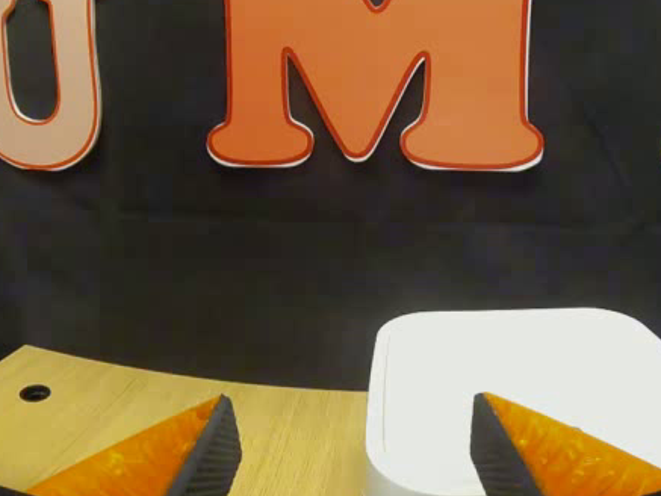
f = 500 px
the spot at pixel column 633, row 56 z distance from camera: 38.4 cm
distance camera to the spot at pixel column 185, row 179: 52.3 cm
the spot at pixel column 657, row 180 depth value: 45.0 cm
